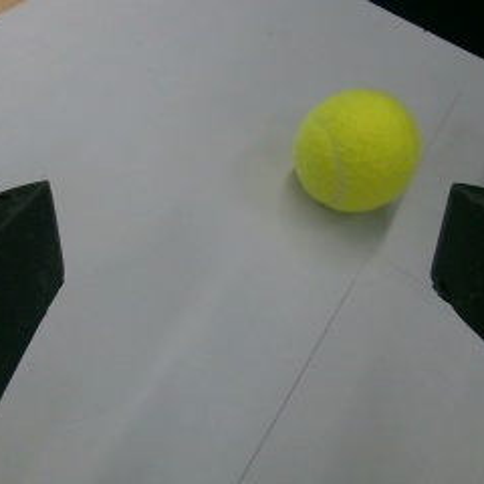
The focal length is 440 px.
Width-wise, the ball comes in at 6.4cm.
